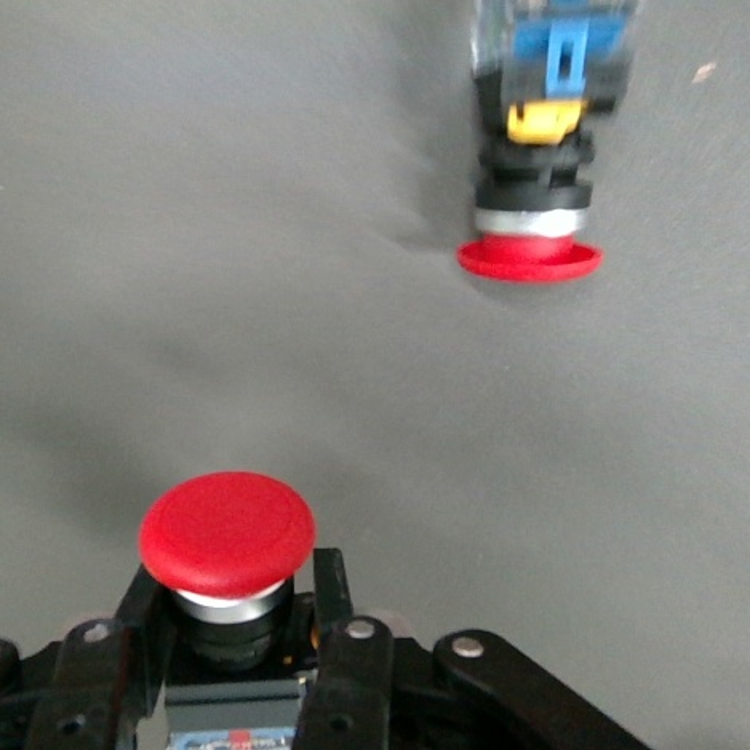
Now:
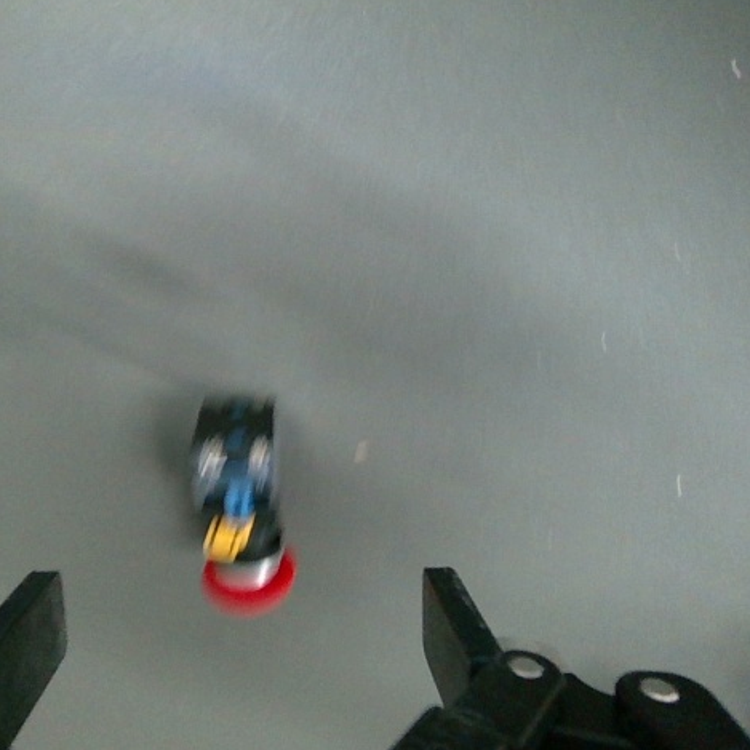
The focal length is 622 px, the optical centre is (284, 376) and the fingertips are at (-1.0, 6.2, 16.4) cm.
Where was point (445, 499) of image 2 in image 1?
out of view
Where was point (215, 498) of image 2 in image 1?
[523, 62]
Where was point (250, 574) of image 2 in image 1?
[543, 232]
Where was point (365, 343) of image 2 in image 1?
out of view
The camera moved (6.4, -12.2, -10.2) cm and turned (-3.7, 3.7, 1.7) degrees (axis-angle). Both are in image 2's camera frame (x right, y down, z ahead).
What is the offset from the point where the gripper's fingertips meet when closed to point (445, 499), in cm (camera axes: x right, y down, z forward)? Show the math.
Same point in image 1: out of view, so can't triangulate
Estimated depth: about 26.7 cm
Right of the camera = (x - centre x) * depth / focal length = (445 - 284) * 26.7 / 622 = 6.9 cm
Down from the camera = (y - centre y) * depth / focal length = (499 - 376) * 26.7 / 622 = 5.3 cm
Offset = (right, down, depth) - fingertips = (6.9, 5.3, 26.7) - (-1.0, 6.2, 16.4) = (7.9, -0.9, 10.3) cm
Between the fingers? no
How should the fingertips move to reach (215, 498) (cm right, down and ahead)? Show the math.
Same point in image 1: (523, 62)
Lens distortion: small
Without the rotation = (523, 62) rotated by (3.7, -3.7, -1.7) degrees = (475, 11)
Shift in y = 11 - 498 = -487 px
Pixels from centre = 11 - 376 = -365 px
Depth = (focal length * move down - pixels from centre * move ahead) / shift = (622 * (-12.2) - (-365) * (-10.2)) / (-487) = (-7588.4 - 3723) / (-487) = -11311.4 / (-487) = 23.2 cm
Right of the camera = (x - centre x) * depth / focal length = (215 - 284) * 23.2 / 622 = -2.6 cm
Down from the camera = (y - centre y) * depth / focal length = (498 - 376) * 23.2 / 622 = 4.6 cm
Offset = (right, down, depth) - fingertips = (-2.6, 4.6, 23.2) - (-1.0, 6.2, 16.4) = (-1.6, -1.6, 6.8) cm
Between the fingers? no
